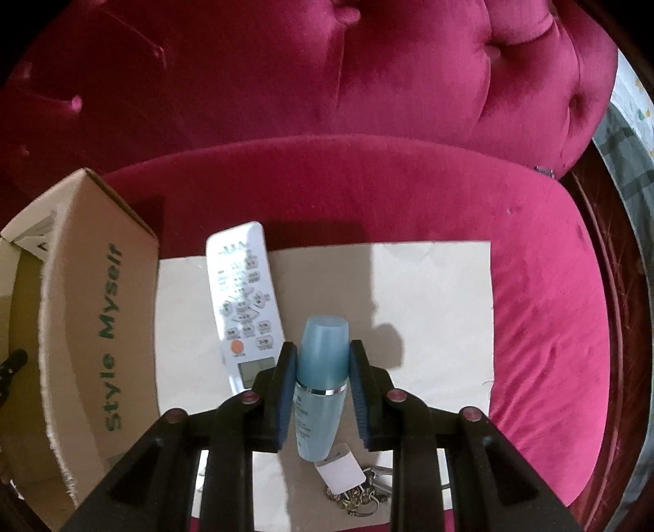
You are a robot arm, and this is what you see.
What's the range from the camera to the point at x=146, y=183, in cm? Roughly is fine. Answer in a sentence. The depth of the point at x=146, y=183 is 23 cm.
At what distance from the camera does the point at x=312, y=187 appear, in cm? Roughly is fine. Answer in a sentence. The point at x=312, y=187 lies at roughly 23 cm from the camera.
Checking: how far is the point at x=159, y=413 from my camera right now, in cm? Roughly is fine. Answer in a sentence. In camera coordinates, the point at x=159, y=413 has a depth of 16 cm.
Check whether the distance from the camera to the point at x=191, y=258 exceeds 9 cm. yes
